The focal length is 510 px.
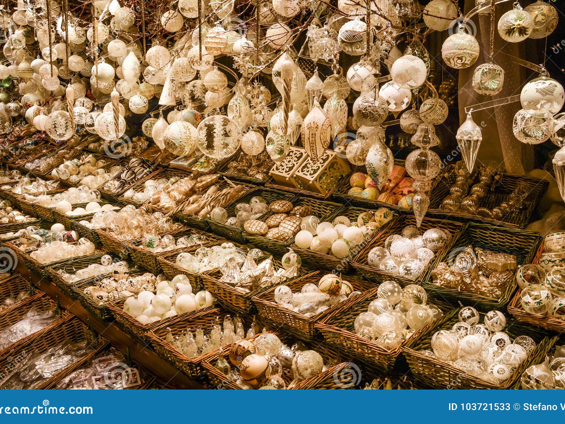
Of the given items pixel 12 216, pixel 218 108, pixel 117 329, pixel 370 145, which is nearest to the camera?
pixel 370 145

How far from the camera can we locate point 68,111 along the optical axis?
318 centimetres

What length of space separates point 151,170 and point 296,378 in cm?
278

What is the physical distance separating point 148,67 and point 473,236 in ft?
6.50

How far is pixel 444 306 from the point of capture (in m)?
2.17

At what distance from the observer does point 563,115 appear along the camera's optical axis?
1.44m

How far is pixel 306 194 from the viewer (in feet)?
10.4

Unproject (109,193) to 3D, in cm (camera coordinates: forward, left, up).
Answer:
(425, 144, 15)

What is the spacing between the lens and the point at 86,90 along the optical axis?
5.31 meters

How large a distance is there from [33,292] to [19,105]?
1719mm

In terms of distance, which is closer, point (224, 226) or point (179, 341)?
point (179, 341)

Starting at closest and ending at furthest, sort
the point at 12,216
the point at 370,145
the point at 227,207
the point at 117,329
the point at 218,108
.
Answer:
the point at 370,145
the point at 218,108
the point at 117,329
the point at 227,207
the point at 12,216

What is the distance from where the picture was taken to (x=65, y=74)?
12.0 ft

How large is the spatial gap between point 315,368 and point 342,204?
1200 millimetres

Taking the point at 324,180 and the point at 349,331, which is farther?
the point at 324,180

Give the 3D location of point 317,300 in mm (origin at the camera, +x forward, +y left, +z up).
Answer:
(2283, -159, -399)

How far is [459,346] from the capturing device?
6.21ft

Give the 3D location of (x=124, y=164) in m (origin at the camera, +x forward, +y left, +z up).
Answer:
(4.72, 1.47, 0.44)

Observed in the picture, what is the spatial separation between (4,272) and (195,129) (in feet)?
8.65

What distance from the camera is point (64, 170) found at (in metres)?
4.82

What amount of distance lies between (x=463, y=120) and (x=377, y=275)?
940 mm

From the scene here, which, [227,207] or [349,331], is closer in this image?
[349,331]

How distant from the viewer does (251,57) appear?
2333mm
